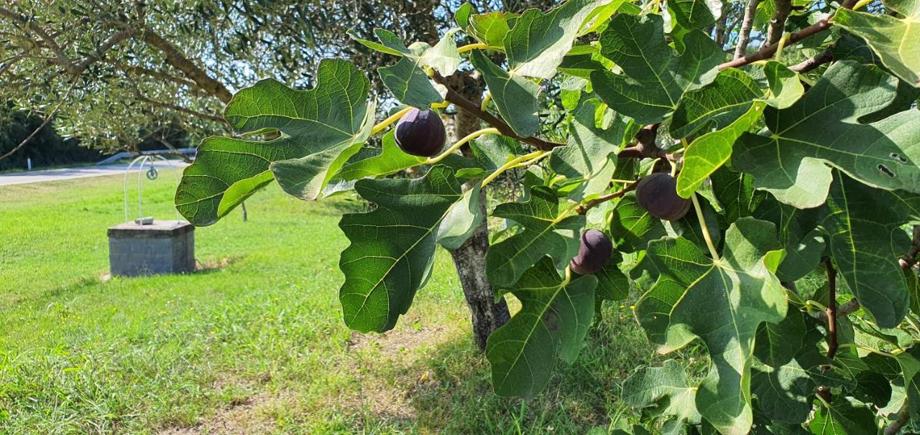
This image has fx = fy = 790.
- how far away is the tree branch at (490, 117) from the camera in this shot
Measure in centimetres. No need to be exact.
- 78 cm
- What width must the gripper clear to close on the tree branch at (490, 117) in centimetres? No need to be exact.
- 1 cm
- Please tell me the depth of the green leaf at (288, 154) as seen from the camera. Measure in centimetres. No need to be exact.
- 75 cm
